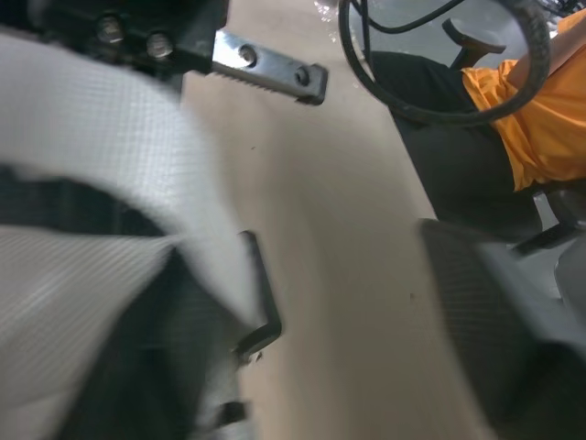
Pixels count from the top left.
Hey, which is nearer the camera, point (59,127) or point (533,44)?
point (59,127)
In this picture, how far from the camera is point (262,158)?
0.205 m
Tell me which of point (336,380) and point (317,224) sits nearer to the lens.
point (336,380)
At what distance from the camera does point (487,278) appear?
0.071 m
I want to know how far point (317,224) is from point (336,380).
0.079 m
